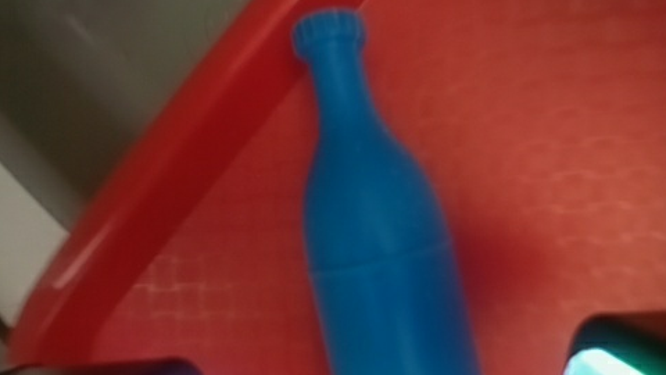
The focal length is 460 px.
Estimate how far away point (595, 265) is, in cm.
12.7
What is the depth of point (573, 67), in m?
0.13
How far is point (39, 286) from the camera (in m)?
0.14
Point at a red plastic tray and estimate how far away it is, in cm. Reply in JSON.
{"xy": [643, 72], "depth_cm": 12.6}
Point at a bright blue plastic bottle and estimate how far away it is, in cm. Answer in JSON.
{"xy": [385, 321], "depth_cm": 10.3}
